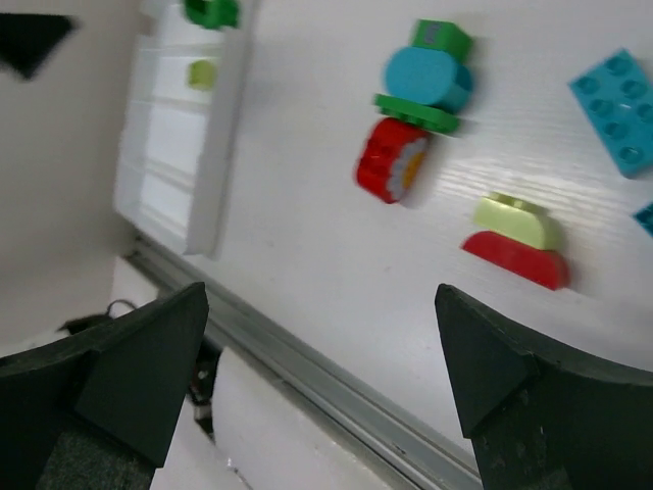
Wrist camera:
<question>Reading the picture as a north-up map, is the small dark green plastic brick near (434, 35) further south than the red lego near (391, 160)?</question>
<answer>no</answer>
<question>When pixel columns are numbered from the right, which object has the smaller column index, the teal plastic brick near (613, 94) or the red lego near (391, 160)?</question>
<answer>the teal plastic brick</answer>
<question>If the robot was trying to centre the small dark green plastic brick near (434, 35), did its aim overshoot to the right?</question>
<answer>no</answer>
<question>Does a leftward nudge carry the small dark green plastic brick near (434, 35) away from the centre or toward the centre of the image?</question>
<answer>toward the centre</answer>
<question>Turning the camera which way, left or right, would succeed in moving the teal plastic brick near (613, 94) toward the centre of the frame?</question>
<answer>right</answer>
